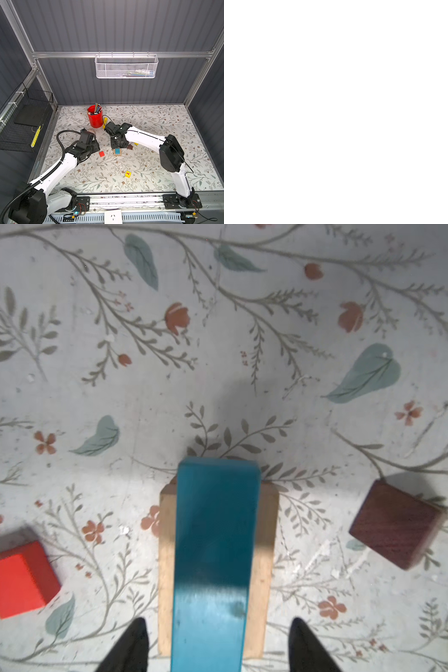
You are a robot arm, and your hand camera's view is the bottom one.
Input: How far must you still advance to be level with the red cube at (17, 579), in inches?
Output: 1.9
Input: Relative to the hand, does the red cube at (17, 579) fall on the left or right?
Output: left
